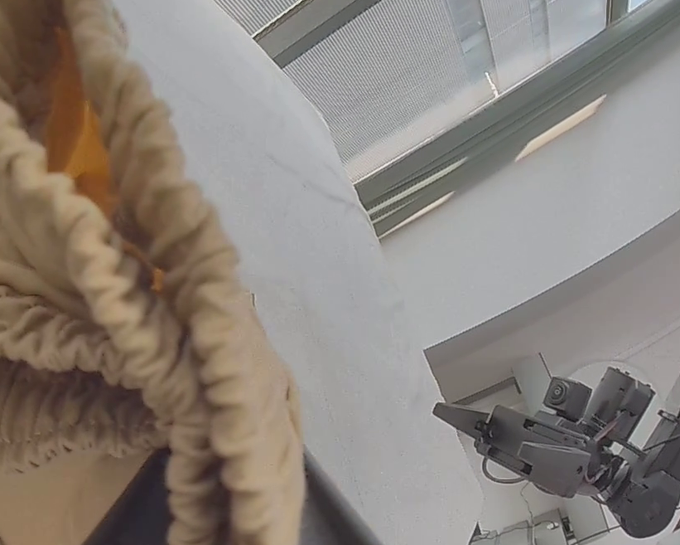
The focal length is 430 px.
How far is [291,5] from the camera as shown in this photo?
1.329 m

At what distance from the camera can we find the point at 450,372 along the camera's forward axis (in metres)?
2.562

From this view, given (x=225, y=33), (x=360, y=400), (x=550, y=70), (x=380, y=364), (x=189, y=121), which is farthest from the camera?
(x=550, y=70)

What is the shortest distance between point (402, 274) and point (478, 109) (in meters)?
0.896

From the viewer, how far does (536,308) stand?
217.7cm

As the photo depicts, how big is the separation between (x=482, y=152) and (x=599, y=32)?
0.986 meters

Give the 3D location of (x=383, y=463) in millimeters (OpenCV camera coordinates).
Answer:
(67, 262, 590)

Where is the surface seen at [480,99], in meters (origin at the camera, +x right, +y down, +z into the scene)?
(0.749, -0.844, 2.099)

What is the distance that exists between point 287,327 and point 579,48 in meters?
2.174

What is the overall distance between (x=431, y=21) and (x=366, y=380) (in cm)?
145.3

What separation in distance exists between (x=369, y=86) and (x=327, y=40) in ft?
1.154

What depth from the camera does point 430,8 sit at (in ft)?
4.820

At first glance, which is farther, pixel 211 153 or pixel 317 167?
pixel 317 167

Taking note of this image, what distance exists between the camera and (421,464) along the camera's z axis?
29.66 inches

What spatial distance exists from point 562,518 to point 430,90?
2.396 metres

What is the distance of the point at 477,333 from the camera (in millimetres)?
2210

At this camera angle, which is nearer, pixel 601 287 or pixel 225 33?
pixel 225 33

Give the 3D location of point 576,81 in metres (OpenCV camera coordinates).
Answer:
(1.211, -0.873, 1.934)

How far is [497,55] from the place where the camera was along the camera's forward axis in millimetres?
1841

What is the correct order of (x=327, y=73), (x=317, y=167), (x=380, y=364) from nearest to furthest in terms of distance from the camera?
(x=380, y=364) < (x=317, y=167) < (x=327, y=73)

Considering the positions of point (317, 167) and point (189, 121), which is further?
point (317, 167)

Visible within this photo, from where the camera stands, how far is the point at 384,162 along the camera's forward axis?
2.259 meters

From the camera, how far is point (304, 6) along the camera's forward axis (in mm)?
1333
